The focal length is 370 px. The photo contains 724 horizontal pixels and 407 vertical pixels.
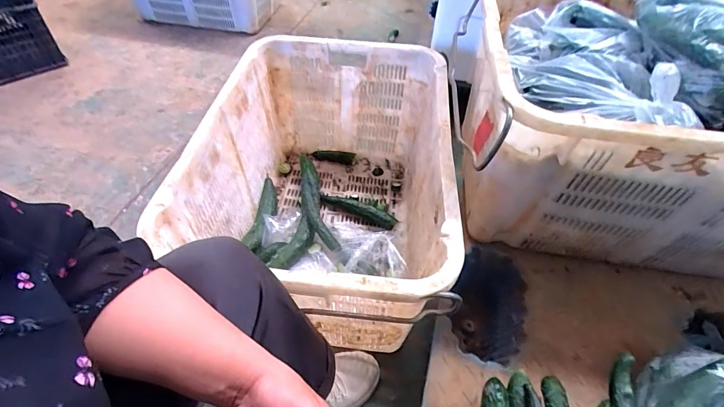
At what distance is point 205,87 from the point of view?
130.0cm

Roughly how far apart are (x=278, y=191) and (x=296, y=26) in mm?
1062

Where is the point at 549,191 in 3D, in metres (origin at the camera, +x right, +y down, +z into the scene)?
(0.308, -0.021, 0.628)

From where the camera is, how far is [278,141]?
1.082 m

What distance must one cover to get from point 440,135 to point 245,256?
17.69 inches

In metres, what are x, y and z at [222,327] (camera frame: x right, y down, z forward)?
(-0.126, 0.111, 0.329)

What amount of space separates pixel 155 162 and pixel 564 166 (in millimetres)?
1052

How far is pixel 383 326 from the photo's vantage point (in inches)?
25.20

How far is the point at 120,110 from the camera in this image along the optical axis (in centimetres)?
122.2

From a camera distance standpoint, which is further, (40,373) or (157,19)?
(157,19)

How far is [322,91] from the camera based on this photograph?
100.6 cm

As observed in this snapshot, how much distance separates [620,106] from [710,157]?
0.128 m

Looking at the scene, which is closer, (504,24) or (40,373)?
(40,373)

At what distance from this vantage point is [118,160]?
3.491 feet

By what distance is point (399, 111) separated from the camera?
3.462 ft

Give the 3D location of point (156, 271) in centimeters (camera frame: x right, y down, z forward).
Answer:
(-18.8, 6.2, 33.1)

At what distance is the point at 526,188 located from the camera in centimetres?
64.1

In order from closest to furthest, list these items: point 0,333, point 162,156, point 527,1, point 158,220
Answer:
point 0,333
point 158,220
point 527,1
point 162,156

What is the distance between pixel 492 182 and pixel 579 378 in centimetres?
34.9

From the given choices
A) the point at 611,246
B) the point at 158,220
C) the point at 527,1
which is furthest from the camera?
the point at 527,1

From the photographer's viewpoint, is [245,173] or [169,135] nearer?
[245,173]

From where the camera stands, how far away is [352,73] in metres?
0.953

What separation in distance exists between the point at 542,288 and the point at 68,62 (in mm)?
1683
